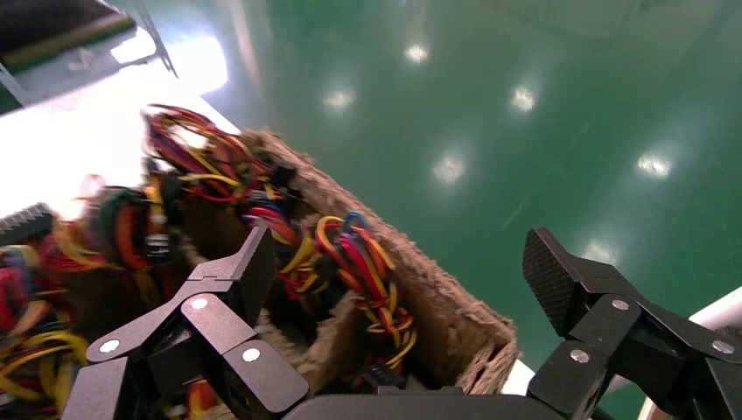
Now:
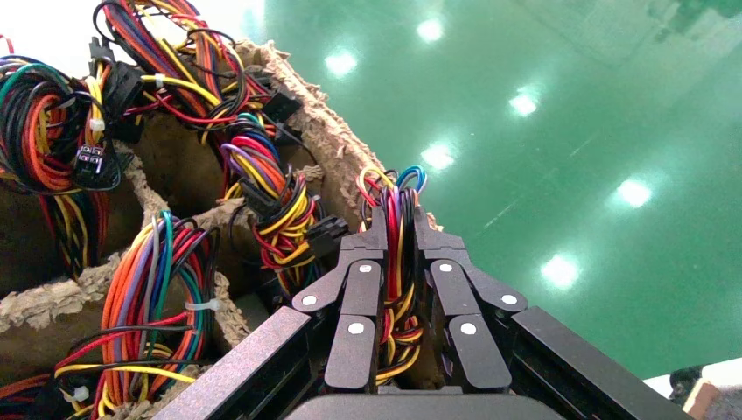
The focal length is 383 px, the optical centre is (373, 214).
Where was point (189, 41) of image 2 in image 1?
[209, 144]
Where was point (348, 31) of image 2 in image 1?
[338, 73]
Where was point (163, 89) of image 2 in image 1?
[196, 183]
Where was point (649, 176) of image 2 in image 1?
[658, 148]
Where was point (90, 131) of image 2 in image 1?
[152, 223]
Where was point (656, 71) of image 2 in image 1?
[644, 44]
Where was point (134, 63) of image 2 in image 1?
[173, 168]
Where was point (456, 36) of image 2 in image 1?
[441, 53]
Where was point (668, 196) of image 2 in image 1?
[681, 164]
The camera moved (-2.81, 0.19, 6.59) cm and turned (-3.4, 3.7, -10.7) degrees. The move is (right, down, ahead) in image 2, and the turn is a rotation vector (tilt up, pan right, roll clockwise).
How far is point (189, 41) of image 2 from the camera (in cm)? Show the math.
Match in image 1: (209, 144)
Lens distortion: small
Corrected for the turn = (209, 144) rotated by (3.4, -3.7, 10.7) degrees = (195, 85)
Disparity in y = 85 - 41 = 44 px
Pixels from centre = 85 - 214 = -129 px
Depth = (focal length × move down - pixels from centre × move ahead) / disparity = (383 × 0.19 - (-129) × 6.59) / 44 = (72.77 - (-850.11)) / 44 = 922.88 / 44 = 21.0 cm
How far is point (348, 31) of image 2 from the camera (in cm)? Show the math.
Match in image 1: (338, 73)
Lens distortion: small
Corrected for the turn = (338, 73) rotated by (3.4, -3.7, 10.7) degrees = (342, 39)
Disparity in y = 39 - 31 = 8 px, too small to triangulate
Depth by eye ≈ 191.0 cm
